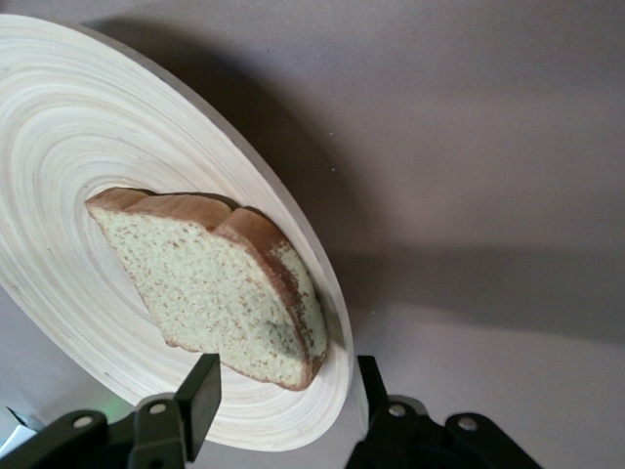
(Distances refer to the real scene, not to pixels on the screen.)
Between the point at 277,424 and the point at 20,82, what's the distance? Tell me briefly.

I get 24.6cm.

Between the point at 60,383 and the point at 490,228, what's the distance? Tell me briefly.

I get 60.8cm.

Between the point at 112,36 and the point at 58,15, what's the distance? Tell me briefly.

I get 3.5cm.

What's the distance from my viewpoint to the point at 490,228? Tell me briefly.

16.0cm or so.

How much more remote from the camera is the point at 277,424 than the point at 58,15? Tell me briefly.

Close to 6.5cm.

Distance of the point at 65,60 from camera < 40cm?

yes

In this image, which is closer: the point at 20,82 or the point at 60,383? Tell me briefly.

I'd say the point at 20,82.

